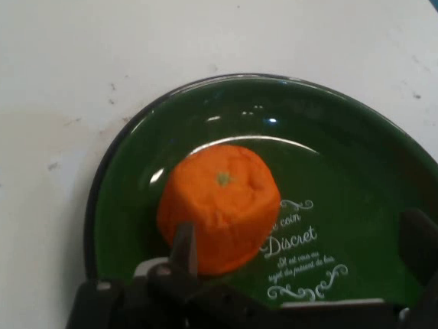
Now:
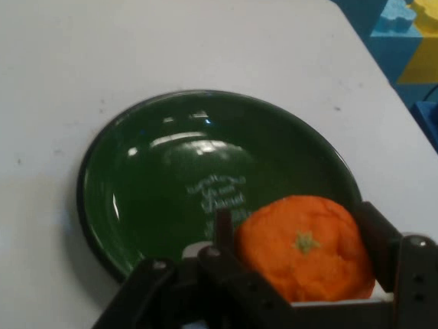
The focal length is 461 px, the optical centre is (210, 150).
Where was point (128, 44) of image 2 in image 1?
[144, 3]
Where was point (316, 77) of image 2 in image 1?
[386, 53]
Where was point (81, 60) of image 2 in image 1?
[81, 24]
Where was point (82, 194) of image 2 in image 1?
[95, 246]
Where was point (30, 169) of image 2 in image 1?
[14, 193]
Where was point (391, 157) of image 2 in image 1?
out of view
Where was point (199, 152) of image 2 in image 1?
hidden
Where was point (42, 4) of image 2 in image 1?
out of view
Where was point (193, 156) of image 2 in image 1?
hidden
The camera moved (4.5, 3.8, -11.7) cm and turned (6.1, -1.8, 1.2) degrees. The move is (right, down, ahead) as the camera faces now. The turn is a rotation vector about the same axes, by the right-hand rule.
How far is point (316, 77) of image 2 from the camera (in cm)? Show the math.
Match in image 1: (386, 53)
Lens distortion: small
With the camera's turn undone = (386, 53) rotated by (-6.1, 1.8, -1.2) degrees = (398, 99)
Parallax in x = 398 - 316 = 82 px
Pixels from centre = 398 - 210 = 188 px
Depth = (focal length × move right - pixels from centre × move ahead) / parallax = (461 × 4.5 - 188 × (-11.7)) / 82 = (2074.5 - (-2199.6)) / 82 = 4274.1 / 82 = 52.1 cm
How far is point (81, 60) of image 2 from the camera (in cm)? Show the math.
Match in image 1: (81, 24)
Lens distortion: small
With the camera's turn undone = (81, 24) rotated by (-6.1, 1.8, -1.2) degrees = (97, 79)
Parallax in y = 79 - 60 = 19 px
Pixels from centre = 79 - 150 = -71 px
Depth = (focal length × move down - pixels from centre × move ahead) / parallax = (461 × 3.8 - (-71) × (-11.7)) / 19 = (1751.8 - 830.7) / 19 = 921.1 / 19 = 48.5 cm
